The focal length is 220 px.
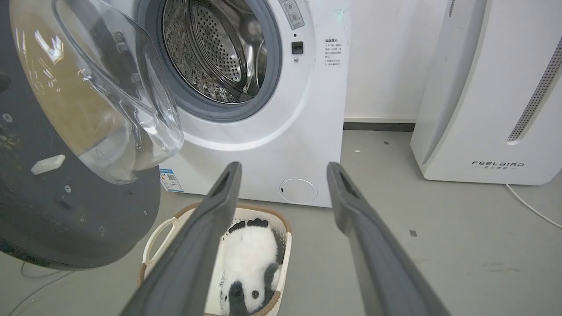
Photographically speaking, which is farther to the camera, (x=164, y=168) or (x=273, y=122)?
(x=164, y=168)

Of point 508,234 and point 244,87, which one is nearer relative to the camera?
point 508,234

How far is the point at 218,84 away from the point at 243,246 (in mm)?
610

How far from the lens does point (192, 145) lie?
0.621m

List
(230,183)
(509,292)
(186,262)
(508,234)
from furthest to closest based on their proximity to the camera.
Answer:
(508,234) > (509,292) > (230,183) > (186,262)

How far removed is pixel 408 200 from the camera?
2.254ft

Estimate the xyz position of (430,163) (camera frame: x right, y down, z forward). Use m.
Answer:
(0.494, 0.031, 0.694)

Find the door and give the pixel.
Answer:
(66,210)

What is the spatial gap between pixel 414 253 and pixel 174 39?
2.857 ft

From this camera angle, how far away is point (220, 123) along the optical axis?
57.4 cm

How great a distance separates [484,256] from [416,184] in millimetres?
272

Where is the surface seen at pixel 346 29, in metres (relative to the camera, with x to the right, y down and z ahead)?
(0.116, -0.214, 0.366)

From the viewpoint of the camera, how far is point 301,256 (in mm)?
574

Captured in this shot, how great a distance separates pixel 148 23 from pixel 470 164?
962 mm

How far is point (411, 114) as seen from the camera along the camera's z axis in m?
0.936

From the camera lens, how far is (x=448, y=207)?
25.55 inches

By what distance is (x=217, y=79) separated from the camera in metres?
0.823

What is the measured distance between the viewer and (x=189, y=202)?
30.50 inches
